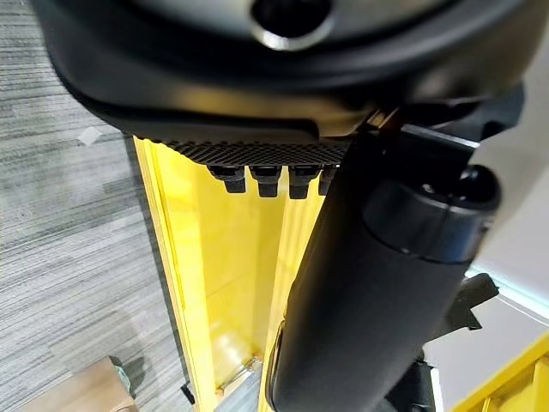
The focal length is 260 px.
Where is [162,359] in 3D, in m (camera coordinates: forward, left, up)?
(1.041, 0.493, -0.573)

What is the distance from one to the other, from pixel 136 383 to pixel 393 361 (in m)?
1.26

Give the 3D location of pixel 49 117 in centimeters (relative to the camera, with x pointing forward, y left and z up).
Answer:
(50.3, 45.9, 19.0)

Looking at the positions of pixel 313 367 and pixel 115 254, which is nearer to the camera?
pixel 313 367

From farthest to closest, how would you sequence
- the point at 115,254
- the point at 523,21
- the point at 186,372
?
1. the point at 186,372
2. the point at 115,254
3. the point at 523,21

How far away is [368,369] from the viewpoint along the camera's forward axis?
2.56 inches

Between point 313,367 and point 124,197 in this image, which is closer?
point 313,367

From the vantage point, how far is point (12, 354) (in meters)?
0.63

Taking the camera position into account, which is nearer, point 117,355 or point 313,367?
point 313,367

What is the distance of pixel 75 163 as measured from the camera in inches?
22.23

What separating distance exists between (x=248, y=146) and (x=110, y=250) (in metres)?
0.78

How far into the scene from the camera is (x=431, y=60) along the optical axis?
0.04m

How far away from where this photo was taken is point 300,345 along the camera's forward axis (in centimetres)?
7.0

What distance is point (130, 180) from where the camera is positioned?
65.9cm

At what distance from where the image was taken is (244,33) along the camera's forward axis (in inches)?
1.58

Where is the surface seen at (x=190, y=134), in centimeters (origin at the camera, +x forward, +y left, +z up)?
(6.1, 2.2, 1.9)

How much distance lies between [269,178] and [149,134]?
89 millimetres

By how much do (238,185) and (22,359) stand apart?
0.89 metres

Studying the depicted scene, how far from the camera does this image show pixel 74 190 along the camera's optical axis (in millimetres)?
584

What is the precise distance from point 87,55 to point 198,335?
36.46 inches

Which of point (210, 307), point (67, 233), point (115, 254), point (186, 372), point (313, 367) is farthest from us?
point (186, 372)

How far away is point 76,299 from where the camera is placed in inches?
27.23

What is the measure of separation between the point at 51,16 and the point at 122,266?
844 mm
